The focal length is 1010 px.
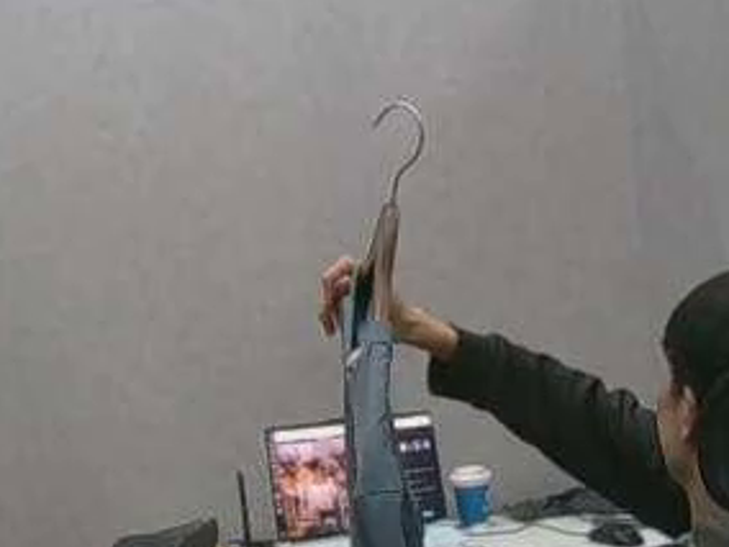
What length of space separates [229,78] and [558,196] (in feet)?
2.576

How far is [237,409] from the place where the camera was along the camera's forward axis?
7.060 ft

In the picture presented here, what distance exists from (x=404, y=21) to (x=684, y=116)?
2.148 ft

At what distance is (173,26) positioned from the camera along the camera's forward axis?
2.195 meters

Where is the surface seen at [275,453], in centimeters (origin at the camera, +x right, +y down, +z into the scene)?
(-17.1, 35.2, 196.7)

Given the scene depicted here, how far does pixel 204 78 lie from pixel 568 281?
930 mm

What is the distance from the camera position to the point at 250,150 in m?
2.202

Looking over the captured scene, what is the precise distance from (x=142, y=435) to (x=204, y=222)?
1.535 feet

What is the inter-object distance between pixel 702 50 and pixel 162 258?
119.2 centimetres

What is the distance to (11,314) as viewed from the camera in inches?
82.30

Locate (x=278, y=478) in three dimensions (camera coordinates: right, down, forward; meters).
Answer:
(-0.165, 0.400, 1.952)

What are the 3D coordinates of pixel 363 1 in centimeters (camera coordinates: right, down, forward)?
(0.0, -60.8, 227.1)

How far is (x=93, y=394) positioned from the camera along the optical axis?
2104 mm

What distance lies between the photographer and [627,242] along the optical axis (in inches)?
91.95

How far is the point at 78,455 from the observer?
6.853 feet

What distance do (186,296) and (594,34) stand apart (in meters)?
1.122

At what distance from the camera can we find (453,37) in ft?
7.549

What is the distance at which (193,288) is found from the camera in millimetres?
2158
